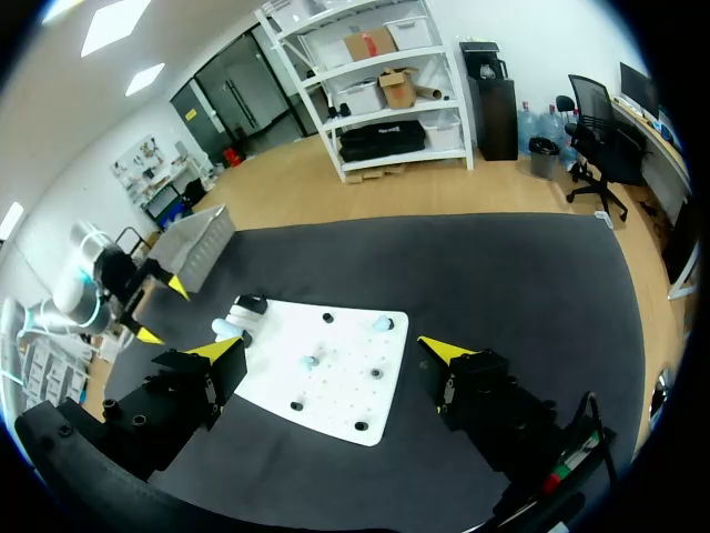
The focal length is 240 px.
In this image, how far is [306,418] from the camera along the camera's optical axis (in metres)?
0.224

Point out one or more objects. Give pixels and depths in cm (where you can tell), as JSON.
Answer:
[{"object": "grey box", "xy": [199, 232]}, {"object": "board", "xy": [334, 405], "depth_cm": 22.5}]

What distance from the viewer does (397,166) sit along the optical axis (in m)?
1.859

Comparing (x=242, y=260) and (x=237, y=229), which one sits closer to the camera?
(x=242, y=260)

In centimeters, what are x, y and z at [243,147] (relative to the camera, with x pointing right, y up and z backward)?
(-176.8, 206.7, -371.6)

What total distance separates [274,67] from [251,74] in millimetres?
434

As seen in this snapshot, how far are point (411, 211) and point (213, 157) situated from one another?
423.6cm

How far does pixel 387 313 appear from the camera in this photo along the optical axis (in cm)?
28.0

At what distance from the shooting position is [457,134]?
1.438 m

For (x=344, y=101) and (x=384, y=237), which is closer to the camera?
(x=384, y=237)

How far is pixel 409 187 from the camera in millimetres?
1677

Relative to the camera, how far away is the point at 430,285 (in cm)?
28.5

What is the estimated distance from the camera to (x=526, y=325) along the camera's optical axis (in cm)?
19.6

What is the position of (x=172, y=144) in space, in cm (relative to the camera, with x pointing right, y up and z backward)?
(-308.1, 211.3, -313.4)

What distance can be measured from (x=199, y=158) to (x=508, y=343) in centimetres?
507.2

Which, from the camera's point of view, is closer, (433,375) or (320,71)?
(433,375)

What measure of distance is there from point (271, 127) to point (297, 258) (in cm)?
384.1

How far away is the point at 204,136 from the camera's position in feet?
11.587
